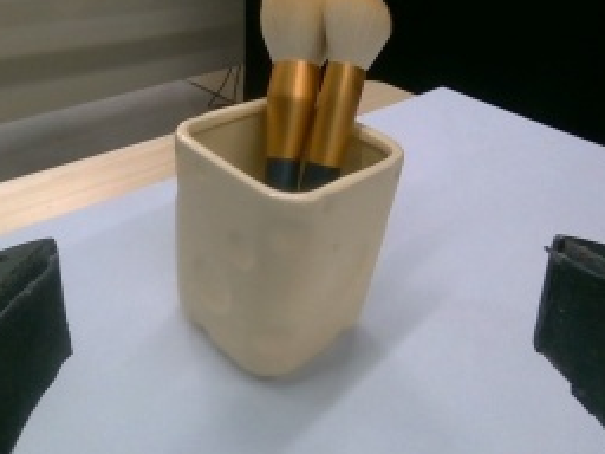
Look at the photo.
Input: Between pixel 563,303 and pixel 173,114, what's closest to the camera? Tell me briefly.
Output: The nearer to the camera, of pixel 563,303 and pixel 173,114, is pixel 563,303.
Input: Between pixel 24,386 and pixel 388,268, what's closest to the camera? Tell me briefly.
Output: The nearer to the camera, of pixel 24,386 and pixel 388,268, is pixel 24,386.
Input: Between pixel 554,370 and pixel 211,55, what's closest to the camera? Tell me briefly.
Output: The nearer to the camera, of pixel 554,370 and pixel 211,55, is pixel 554,370.
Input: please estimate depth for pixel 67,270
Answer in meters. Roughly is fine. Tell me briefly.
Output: Pixel 67,270 sits 0.29 m from the camera.
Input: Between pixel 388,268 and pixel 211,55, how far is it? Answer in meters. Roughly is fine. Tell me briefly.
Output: The segment joining pixel 211,55 and pixel 388,268 has a length of 1.56 m.
